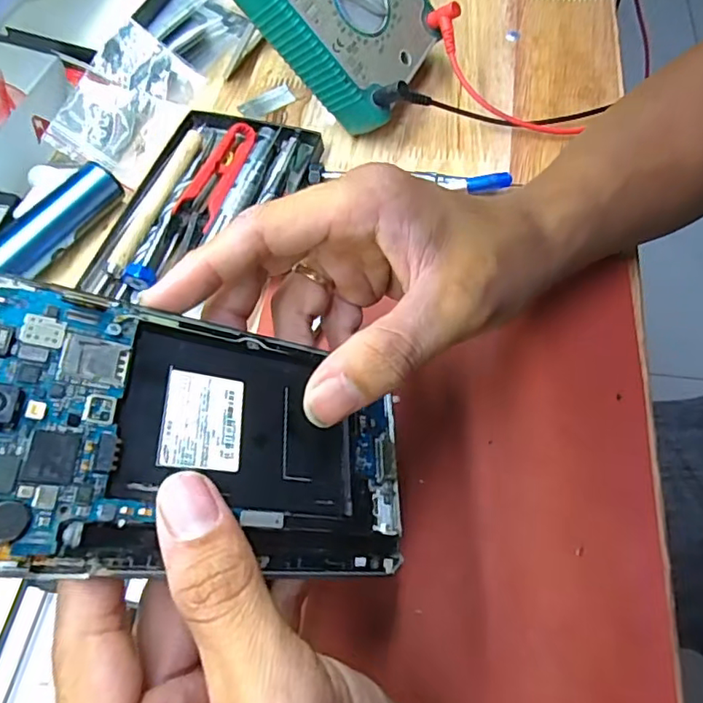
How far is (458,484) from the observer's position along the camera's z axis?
26.5 centimetres

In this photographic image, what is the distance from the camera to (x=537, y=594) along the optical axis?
0.805 feet

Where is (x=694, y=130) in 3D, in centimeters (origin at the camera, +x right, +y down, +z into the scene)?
(17.5, -11.4, 26.6)

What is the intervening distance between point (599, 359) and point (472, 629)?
0.13 meters

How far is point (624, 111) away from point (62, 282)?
1.085 ft

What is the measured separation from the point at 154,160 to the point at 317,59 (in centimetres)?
13.0

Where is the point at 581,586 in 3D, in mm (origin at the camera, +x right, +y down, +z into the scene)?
(95, 93, 244)

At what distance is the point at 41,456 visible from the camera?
0.16 metres

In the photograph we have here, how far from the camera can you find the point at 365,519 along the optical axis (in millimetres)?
209

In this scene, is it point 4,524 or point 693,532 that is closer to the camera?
point 4,524

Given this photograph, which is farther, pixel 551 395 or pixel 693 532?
pixel 693 532

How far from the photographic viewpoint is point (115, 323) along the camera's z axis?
0.586ft

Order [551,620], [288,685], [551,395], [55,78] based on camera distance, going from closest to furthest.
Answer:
1. [288,685]
2. [551,620]
3. [551,395]
4. [55,78]

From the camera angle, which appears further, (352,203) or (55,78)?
(55,78)

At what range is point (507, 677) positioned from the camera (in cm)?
23.7

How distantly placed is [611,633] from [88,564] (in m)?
0.20

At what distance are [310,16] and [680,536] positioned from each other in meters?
0.39

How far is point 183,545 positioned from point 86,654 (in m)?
0.03

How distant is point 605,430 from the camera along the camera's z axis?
0.27 m

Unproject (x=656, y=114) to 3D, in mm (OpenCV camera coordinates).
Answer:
(157, -122, 267)

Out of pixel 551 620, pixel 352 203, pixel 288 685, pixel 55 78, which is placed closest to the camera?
pixel 288 685

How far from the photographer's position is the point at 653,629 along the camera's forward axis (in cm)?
24.1

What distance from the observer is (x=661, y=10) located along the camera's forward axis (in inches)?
60.17
